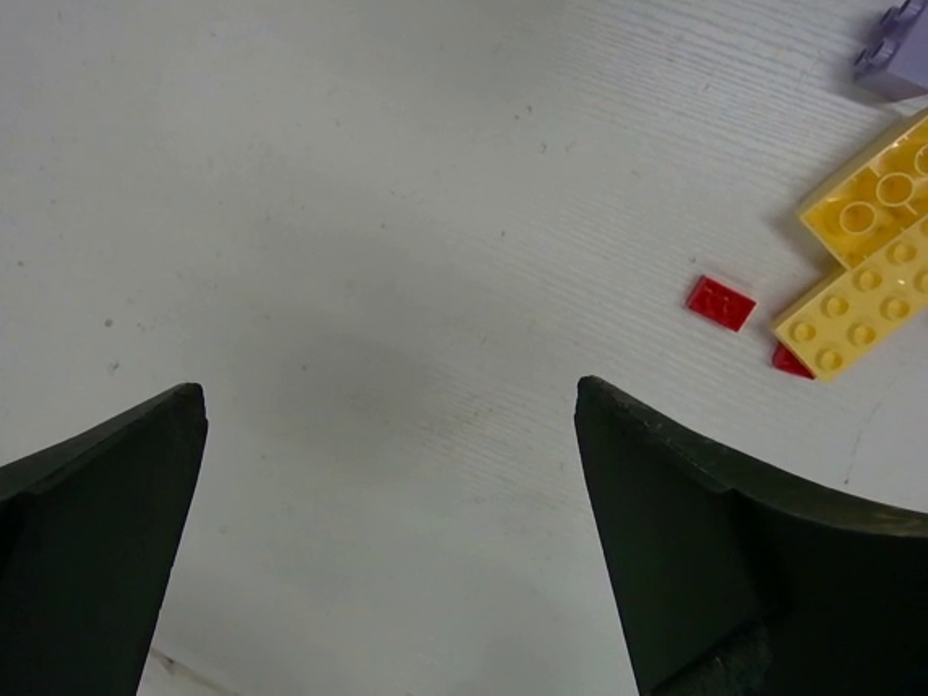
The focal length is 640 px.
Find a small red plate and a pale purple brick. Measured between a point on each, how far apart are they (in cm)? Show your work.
Small red plate: at (721, 302), depth: about 28.2 cm
Pale purple brick: at (899, 51), depth: about 22.8 cm
Difference in the image plane: about 9.8 cm
Depth difference = 28.2 - 22.8 = 5.4 cm
Straight-line distance = sqrt(difference in the image plane^2 + depth difference^2) = sqrt(9.8^2 + 5.4^2) = 11.2 cm
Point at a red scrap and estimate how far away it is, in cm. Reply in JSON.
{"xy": [790, 360], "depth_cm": 28.3}
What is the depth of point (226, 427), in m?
0.38
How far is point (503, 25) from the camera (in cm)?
29.0
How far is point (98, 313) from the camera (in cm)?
38.4
